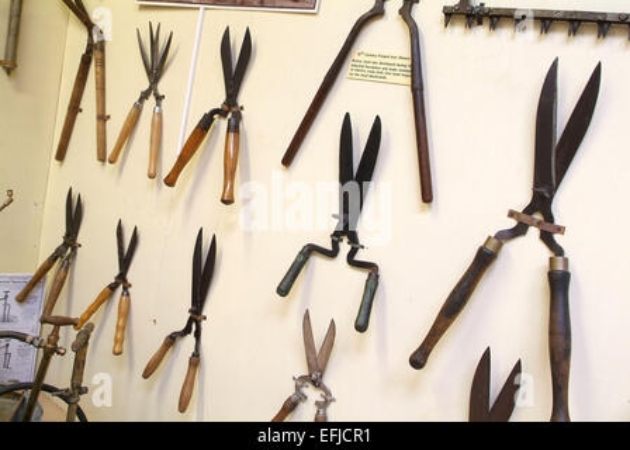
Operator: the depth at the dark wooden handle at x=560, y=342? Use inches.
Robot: 45.6 inches
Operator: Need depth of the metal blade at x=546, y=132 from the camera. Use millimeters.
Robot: 1228 millimeters
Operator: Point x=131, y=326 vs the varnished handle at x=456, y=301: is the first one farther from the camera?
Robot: Yes
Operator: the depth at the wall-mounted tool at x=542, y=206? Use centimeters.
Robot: 123.3 centimeters
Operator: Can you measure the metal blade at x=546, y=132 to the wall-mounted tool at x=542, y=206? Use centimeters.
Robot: 12.5 centimeters
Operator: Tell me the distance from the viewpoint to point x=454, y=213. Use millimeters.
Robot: 1313 millimeters
